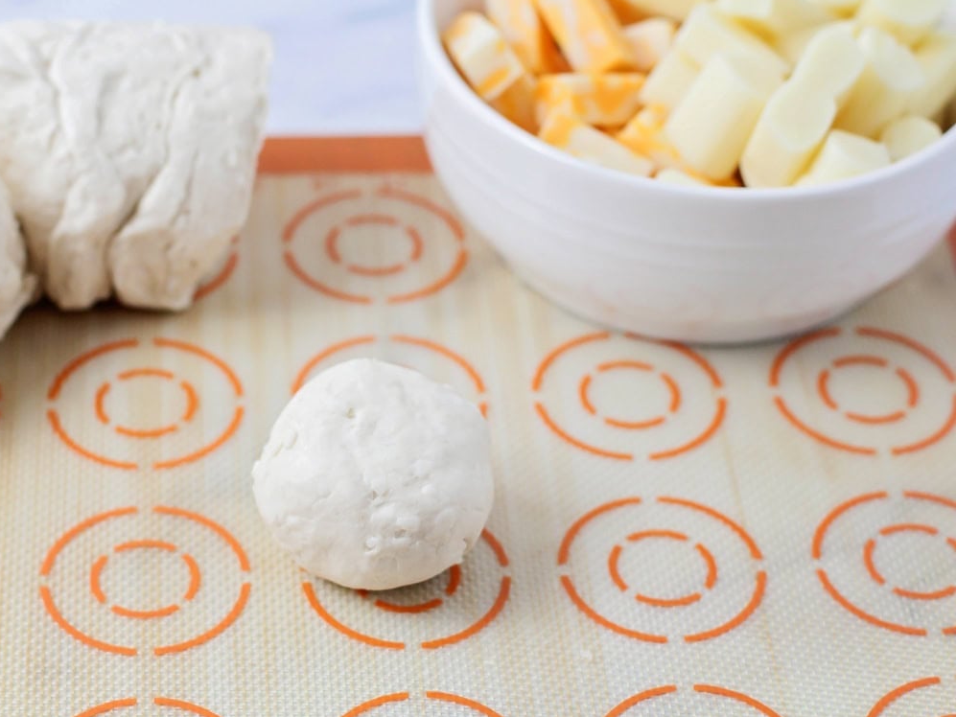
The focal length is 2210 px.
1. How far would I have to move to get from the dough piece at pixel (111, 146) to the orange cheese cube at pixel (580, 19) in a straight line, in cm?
11.6 centimetres
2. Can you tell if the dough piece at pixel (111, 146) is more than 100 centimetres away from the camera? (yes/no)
no
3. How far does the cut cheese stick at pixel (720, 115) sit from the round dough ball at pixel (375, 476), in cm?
11.9 centimetres
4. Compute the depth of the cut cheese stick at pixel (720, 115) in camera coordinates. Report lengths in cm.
50.0 centimetres
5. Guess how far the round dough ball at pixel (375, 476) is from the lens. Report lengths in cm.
45.8 centimetres
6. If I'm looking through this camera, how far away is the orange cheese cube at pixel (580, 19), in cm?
52.8 centimetres
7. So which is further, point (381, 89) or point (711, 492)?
point (381, 89)
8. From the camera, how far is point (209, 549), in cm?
48.2 centimetres
